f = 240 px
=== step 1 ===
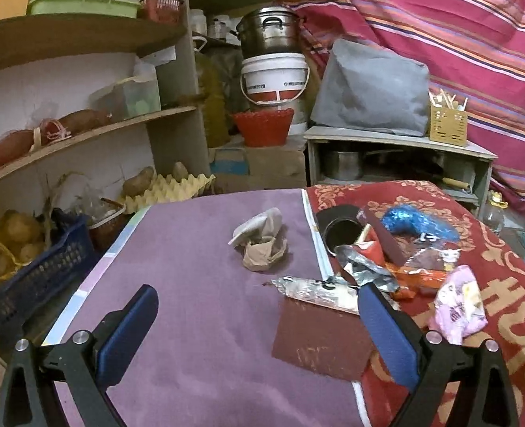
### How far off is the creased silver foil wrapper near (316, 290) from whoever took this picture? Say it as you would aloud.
Eighteen centimetres

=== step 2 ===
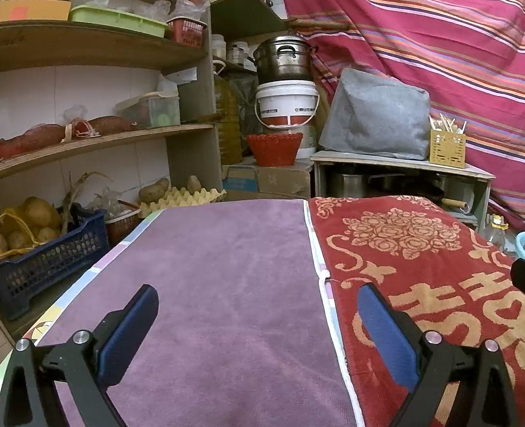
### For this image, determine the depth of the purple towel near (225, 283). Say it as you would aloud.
Twenty-nine centimetres

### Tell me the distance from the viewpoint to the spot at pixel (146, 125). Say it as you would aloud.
Sixty-seven centimetres

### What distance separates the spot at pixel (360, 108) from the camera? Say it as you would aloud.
Eighty-six centimetres

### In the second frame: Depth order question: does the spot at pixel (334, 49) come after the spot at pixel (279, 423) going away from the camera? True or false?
True

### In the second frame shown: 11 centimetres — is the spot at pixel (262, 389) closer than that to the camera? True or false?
False

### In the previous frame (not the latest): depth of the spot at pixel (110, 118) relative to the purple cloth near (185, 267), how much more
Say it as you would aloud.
Sixteen centimetres

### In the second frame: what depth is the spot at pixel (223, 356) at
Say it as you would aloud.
Nineteen centimetres

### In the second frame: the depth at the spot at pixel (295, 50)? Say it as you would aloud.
Ninety-two centimetres

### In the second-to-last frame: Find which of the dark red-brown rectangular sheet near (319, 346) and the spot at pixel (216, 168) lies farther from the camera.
The spot at pixel (216, 168)

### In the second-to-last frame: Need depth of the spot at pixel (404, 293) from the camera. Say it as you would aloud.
Twenty-two centimetres

